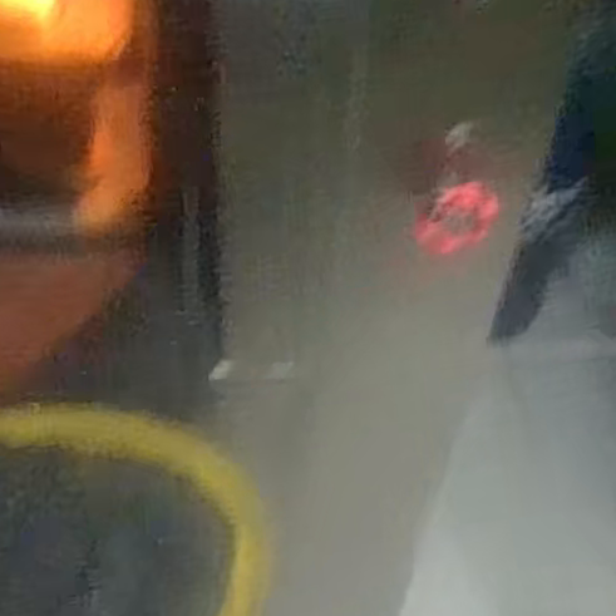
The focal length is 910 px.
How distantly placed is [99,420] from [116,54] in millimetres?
267

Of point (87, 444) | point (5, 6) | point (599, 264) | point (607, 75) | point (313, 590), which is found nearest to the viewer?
point (87, 444)

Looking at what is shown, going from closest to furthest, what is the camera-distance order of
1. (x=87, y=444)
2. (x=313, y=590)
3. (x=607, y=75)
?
(x=87, y=444)
(x=313, y=590)
(x=607, y=75)

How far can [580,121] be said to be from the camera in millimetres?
1583

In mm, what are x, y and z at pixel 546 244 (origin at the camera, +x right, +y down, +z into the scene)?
(450, -121, 1719)

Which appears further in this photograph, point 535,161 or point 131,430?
point 535,161

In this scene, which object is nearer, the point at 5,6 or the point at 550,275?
the point at 5,6

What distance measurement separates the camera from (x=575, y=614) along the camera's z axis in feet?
4.623

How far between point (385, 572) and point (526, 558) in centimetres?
22.7

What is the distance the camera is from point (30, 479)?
0.525 meters

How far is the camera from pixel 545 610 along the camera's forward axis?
4.601 ft

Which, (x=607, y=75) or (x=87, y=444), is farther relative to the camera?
(x=607, y=75)

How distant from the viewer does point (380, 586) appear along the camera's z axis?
4.541 feet

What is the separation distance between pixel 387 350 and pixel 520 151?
507 millimetres

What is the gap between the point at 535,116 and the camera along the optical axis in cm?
163.1

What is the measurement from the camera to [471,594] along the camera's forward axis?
1.399 meters

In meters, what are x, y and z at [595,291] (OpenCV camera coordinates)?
(0.531, -0.030, 1.682)

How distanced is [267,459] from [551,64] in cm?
82.9

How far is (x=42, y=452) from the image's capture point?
1.756 feet

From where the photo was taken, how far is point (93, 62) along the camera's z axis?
2.147ft

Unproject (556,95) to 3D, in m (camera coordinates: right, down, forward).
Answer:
(0.436, -0.372, 1.597)

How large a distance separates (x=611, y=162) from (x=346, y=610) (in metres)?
0.870

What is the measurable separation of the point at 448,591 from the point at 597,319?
0.603 meters
